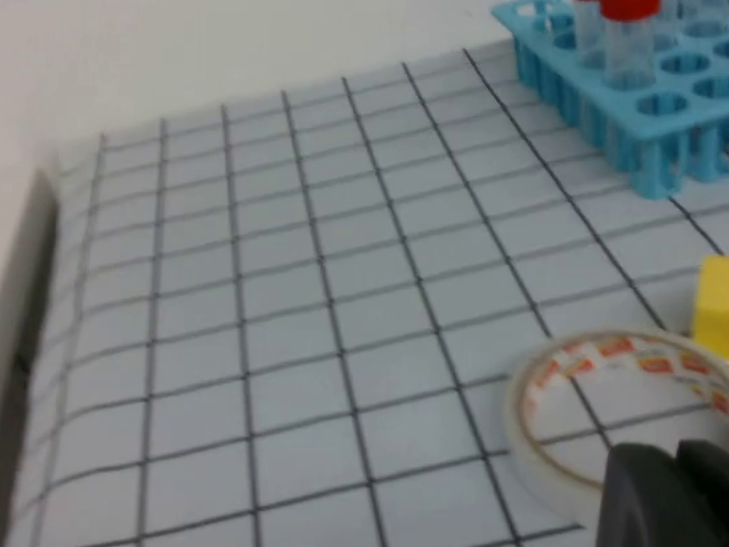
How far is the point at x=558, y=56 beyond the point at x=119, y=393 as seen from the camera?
about 113mm
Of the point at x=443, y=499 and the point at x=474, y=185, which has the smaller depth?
the point at x=443, y=499
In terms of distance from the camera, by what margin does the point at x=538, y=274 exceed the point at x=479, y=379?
about 55mm
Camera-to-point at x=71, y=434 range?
about 368mm
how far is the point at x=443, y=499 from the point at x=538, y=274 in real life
about 146mm
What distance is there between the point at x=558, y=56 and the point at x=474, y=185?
about 94mm
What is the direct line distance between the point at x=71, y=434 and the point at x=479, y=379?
about 186mm
